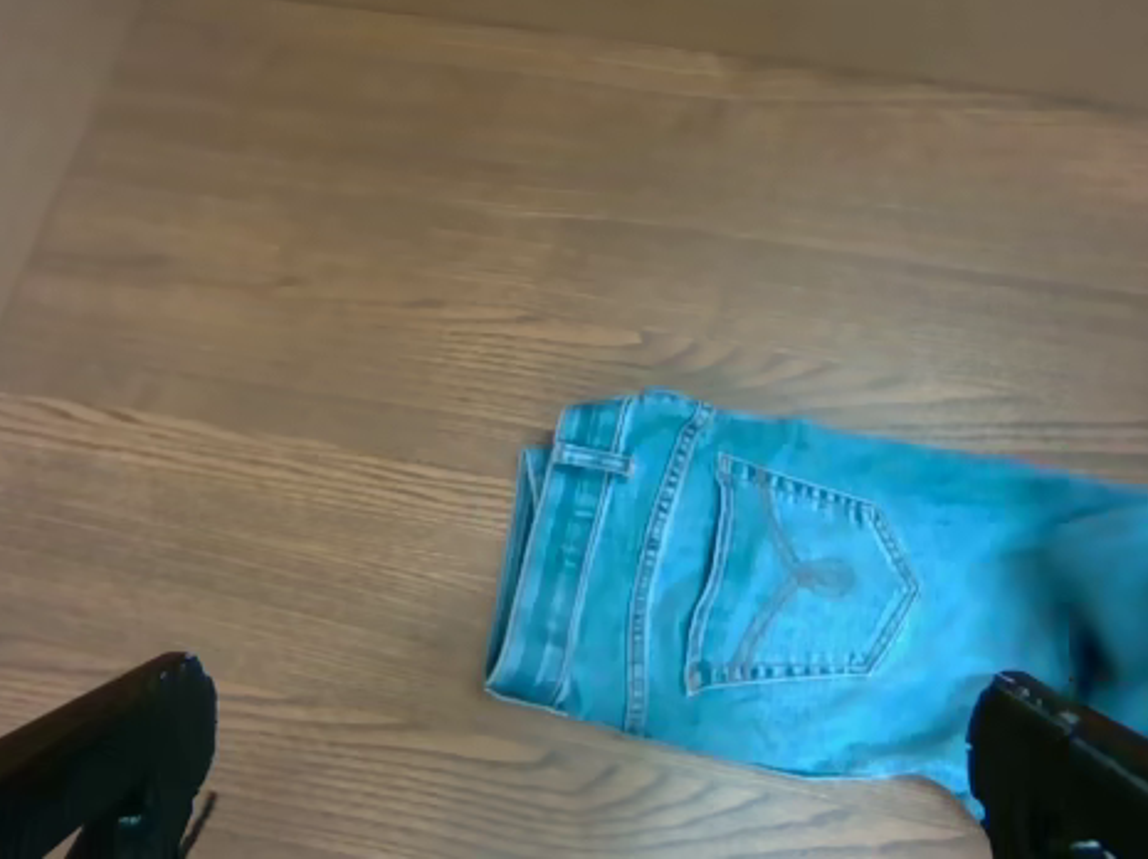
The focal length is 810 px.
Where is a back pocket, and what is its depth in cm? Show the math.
Location: (811, 586)
Edges: (708, 573), (908, 608)
Apparent size = sqrt((908 - 708)^2 + (608 - 573)^2) = 203 px
Actual size ≈ 12.7 cm
Distance from the camera = focal length * actual size / apparent size = 810 * 12.7 / 203 = 50.7 cm
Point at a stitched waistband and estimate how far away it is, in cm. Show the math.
Location: (571, 472)
Edges: (535, 705), (586, 405)
Apparent size = sqrt((586 - 535)^2 + (705 - 405)^2) = 304 px
Actual size ≈ 19.6 cm
Distance from the camera = focal length * actual size / apparent size = 810 * 19.6 / 304 = 52.2 cm
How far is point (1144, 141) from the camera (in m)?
0.615
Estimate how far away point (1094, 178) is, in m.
0.607
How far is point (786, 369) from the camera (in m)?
0.566
